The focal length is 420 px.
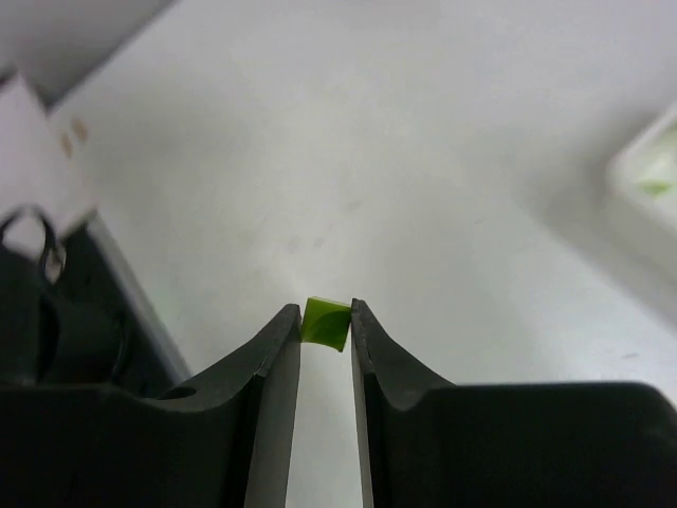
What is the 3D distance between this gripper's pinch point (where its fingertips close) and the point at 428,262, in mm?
129

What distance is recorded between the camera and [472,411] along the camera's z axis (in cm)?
3.3

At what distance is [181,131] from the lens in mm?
337

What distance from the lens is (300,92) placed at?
31.9cm

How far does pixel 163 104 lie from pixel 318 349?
246 millimetres

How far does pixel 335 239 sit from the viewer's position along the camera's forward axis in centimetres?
28.1

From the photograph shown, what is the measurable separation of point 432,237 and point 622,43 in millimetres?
178

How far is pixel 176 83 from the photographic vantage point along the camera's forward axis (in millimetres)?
352

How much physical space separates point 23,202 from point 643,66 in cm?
47.5

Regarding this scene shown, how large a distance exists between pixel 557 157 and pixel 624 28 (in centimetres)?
10.2

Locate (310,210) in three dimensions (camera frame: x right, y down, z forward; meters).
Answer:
(-0.021, -0.033, 0.291)

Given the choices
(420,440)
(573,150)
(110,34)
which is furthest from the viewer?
(110,34)

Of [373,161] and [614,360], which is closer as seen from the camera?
[614,360]

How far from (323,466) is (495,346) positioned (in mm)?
123

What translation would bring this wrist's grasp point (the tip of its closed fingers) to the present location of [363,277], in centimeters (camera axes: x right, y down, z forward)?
(2.0, -0.6, 12.0)

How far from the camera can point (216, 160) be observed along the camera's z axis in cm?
32.1

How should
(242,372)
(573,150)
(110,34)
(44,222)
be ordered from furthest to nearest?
1. (110,34)
2. (44,222)
3. (573,150)
4. (242,372)

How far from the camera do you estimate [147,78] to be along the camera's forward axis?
1.187 feet

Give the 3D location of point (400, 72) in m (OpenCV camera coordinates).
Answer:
(0.044, -0.134, 0.303)

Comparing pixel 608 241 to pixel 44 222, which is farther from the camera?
pixel 44 222

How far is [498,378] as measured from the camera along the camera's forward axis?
236mm

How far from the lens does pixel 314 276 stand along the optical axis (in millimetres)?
277

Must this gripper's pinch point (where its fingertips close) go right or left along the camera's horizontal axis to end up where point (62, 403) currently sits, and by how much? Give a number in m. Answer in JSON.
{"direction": "left", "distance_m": 0.017}

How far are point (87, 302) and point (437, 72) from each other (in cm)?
30.1

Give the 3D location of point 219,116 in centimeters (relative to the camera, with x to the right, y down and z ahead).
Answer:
(-9.6, -11.1, 33.2)

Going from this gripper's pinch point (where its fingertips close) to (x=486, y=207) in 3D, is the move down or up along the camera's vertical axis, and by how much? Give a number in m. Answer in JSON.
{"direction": "up", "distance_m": 0.050}

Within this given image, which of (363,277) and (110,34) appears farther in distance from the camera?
(110,34)
